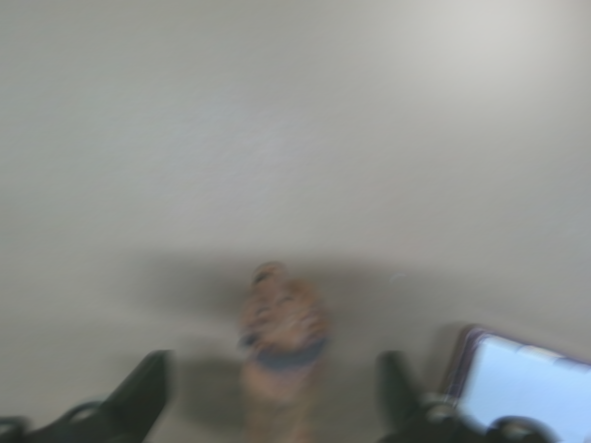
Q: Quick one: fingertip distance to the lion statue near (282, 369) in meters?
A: 0.030 m
